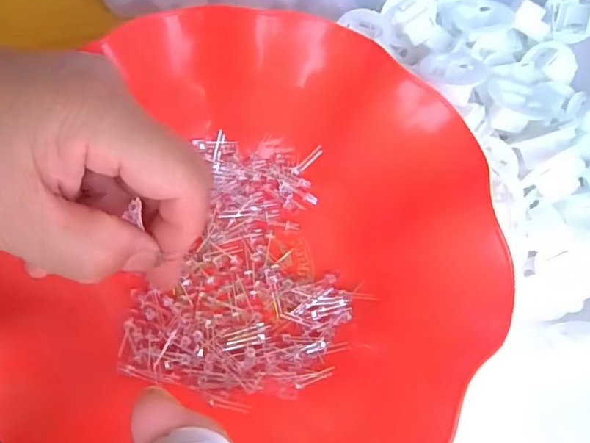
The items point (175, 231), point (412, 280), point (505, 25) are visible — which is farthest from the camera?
point (505, 25)

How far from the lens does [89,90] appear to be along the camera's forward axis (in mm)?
159

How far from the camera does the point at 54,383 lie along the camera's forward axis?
0.763 ft

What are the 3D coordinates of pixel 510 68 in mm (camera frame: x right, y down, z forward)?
(115, -82, 283)

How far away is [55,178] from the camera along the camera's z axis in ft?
0.538

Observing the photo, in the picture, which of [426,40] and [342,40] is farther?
[426,40]

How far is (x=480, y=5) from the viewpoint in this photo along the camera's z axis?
11.82 inches

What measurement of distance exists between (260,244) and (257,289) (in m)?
0.025

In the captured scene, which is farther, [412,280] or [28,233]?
[412,280]

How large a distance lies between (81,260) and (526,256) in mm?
220

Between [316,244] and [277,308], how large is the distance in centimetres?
4.3

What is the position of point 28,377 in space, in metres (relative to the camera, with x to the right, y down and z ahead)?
(-0.114, 0.067, 0.223)

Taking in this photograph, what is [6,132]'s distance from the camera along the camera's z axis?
15.3cm

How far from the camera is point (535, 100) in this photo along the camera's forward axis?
10.71 inches

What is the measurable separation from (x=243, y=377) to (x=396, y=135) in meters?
0.144

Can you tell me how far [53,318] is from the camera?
9.31 inches

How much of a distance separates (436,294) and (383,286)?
3.5 centimetres

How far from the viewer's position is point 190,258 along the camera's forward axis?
276 millimetres

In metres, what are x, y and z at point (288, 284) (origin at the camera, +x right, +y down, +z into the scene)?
(-0.003, 0.033, 0.277)

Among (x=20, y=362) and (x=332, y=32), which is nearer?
(x=20, y=362)

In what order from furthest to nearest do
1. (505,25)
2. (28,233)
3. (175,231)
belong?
(505,25), (175,231), (28,233)

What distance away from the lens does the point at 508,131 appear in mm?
270
